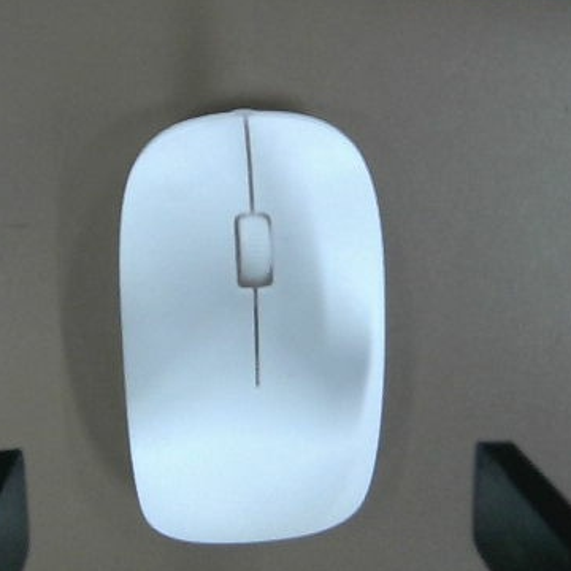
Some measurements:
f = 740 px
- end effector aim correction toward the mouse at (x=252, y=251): right by 0.1 centimetres, up by 4.6 centimetres
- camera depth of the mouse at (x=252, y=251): 15.6 centimetres
